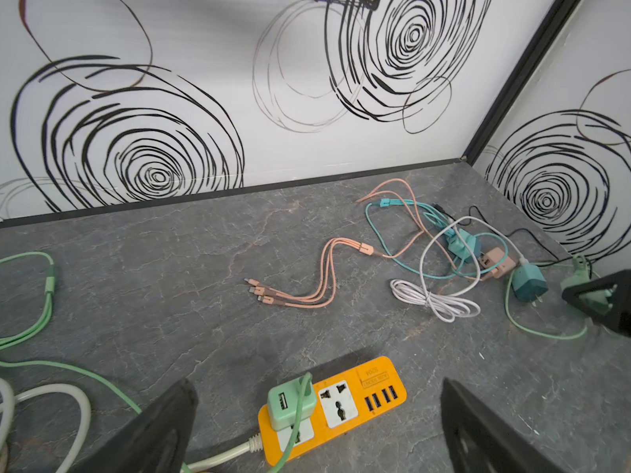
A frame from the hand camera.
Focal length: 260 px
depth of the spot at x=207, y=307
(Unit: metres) 0.351 metres.
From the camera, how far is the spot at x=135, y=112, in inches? 15.8 inches.
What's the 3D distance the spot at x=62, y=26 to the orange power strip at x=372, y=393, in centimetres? 53.3 centimetres.
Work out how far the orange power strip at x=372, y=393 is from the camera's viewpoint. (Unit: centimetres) 28.6 centimetres.
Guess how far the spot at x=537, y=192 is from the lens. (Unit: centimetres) 61.9 centimetres.
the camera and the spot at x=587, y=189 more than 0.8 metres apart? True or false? False.
